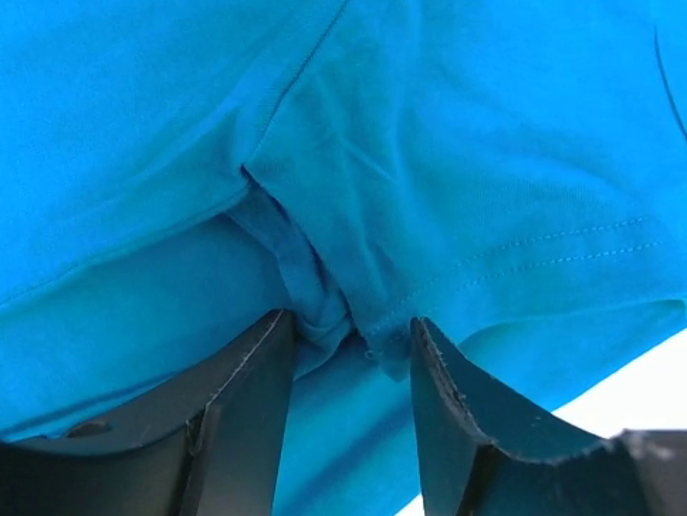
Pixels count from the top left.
How much farther into the scene does the shirt seen at (484, 130) lie than point (257, 86)? Report lengths in cm. Just the number.
2.7
I need to know which of point (287, 471) and point (203, 256) is farther from the camera.
point (287, 471)
What is the direct line distance between point (494, 71) and the shirt seen at (484, 130)? Report lengths in cm. Just the number.
1.6
Is point (596, 317) more than 8cm from where the picture was taken?
Yep.
Identify whichever of point (511, 215) and point (24, 195) lies farther from the camera.
point (511, 215)
